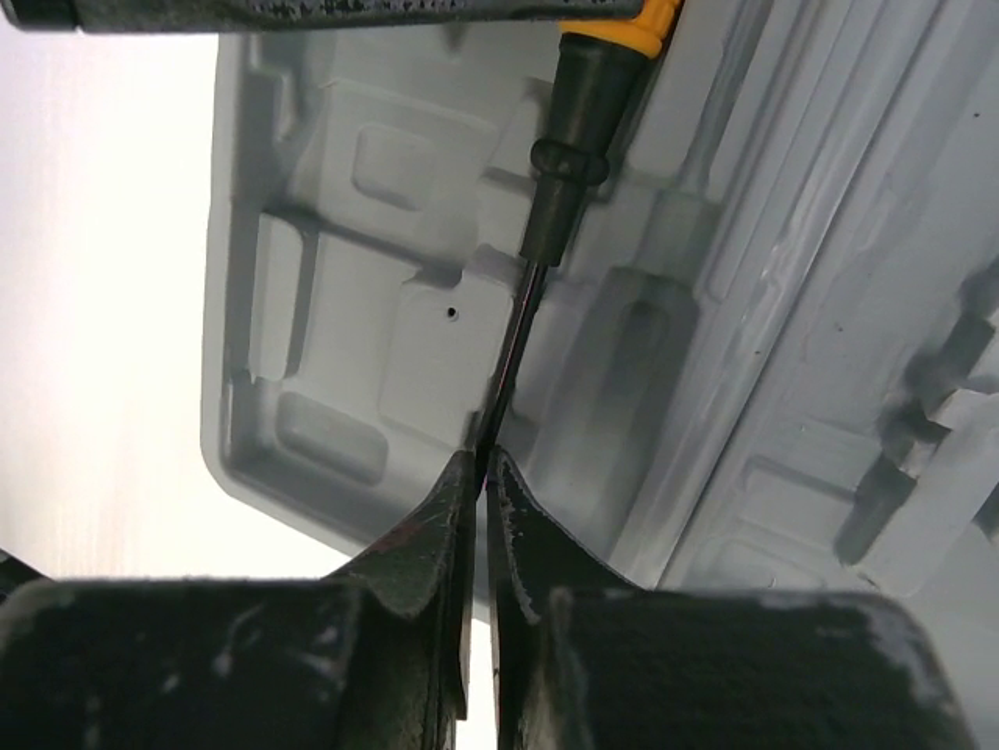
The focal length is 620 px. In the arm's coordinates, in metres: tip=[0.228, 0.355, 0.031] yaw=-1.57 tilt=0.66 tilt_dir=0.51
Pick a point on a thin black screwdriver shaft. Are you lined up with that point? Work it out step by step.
Thin black screwdriver shaft: at (533, 277)
Spot straight below the gripper: (493, 438)
Error right in the picture ≈ 0.010 m
Error up in the picture ≈ 0.041 m
Picture right, in the arm's axes = (cos(yaw), sin(yaw)) = (cos(-1.57), sin(-1.57)) = (0.001, -1.000)
Picture up, in the arm's axes = (-sin(yaw), cos(yaw)) = (1.000, 0.001)
Move = error right * picture right + error up * picture up = 0.010 * (0.001, -1.000) + 0.041 * (1.000, 0.001) = (0.041, -0.010) m
Target = tip + move = (0.228, 0.355) + (0.041, -0.010) = (0.269, 0.345) m
Distance to move = sqrt(0.041^2 + (-0.010)^2) = 0.042 m
Lined up (within 0.02 m)? 0.042 >= 0.02, so no
